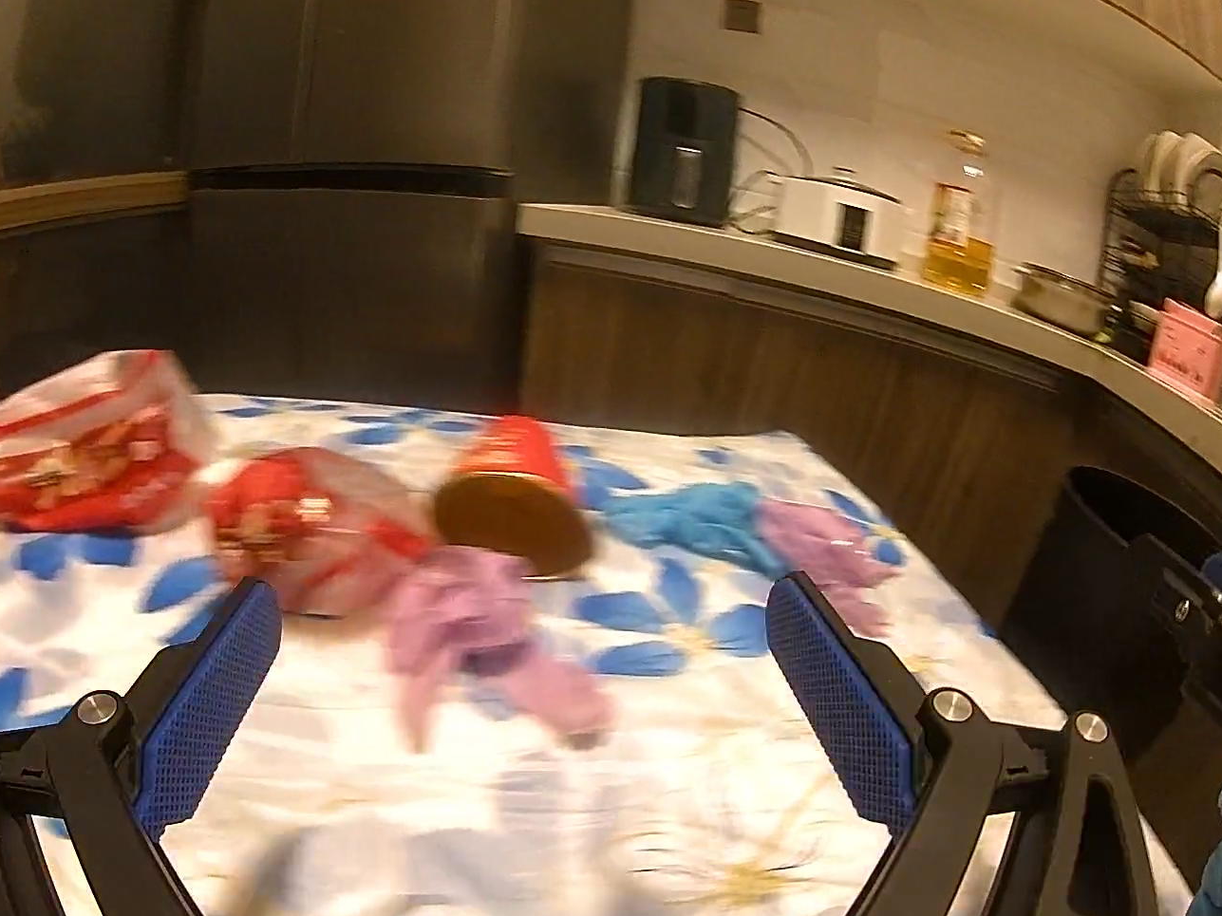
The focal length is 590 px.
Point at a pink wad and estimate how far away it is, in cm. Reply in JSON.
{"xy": [460, 613], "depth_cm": 21.5}
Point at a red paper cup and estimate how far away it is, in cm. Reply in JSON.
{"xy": [508, 497], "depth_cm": 26.5}
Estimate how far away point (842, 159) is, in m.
1.111
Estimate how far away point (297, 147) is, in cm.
86.4
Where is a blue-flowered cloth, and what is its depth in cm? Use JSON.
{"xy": [492, 883], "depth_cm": 13.8}
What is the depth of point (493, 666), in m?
0.219
